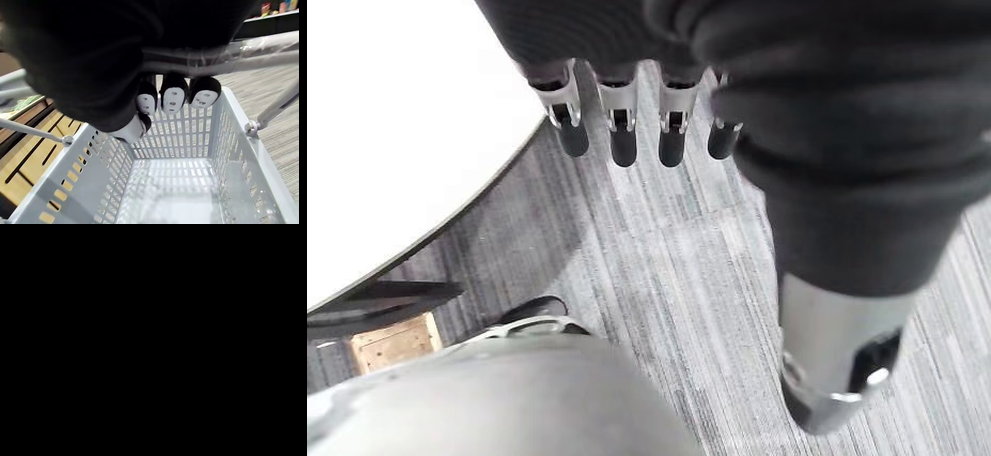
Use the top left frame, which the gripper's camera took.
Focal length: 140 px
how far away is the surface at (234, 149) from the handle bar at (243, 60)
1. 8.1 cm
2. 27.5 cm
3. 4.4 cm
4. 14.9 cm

4

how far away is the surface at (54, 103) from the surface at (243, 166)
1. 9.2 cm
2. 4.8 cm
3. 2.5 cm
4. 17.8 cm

4

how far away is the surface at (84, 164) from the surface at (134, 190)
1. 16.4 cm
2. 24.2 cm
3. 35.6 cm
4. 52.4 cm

1

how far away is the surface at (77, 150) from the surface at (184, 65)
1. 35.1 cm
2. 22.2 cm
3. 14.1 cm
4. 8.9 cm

2

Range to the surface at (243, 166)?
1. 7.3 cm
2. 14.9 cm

2

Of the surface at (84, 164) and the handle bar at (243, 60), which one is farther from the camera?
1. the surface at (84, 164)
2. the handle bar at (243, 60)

1

